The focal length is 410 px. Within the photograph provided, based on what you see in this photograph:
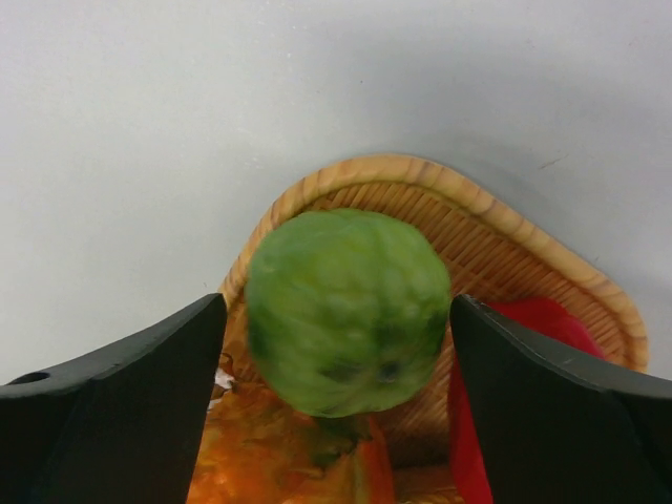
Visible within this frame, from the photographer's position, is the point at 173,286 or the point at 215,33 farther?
the point at 173,286

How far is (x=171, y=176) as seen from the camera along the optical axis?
19.0 cm

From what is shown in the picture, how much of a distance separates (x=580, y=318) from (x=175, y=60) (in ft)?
0.686

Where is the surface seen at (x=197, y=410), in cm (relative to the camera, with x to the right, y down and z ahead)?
(-4.1, 4.8, 12.1)

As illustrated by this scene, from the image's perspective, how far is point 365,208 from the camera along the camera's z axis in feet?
0.569

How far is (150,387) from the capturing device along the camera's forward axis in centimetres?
9.2

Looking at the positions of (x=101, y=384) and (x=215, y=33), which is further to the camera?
(x=215, y=33)

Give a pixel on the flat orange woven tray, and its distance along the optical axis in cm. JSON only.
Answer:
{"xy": [504, 225], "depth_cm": 16.5}

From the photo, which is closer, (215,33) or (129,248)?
(215,33)

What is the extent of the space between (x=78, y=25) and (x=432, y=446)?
0.267m

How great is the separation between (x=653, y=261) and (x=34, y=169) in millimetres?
293

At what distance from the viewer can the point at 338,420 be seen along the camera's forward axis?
15.8cm

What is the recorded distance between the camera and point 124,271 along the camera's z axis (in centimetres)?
21.1

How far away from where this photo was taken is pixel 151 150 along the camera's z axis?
0.186 metres

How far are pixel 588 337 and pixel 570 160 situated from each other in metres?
0.075

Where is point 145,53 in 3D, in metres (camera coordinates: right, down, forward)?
(-0.078, -0.080, 0.170)

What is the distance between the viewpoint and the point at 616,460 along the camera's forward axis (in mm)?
61

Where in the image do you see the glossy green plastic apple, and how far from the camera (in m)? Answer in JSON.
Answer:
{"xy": [347, 299], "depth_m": 0.125}

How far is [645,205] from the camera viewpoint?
18.2cm
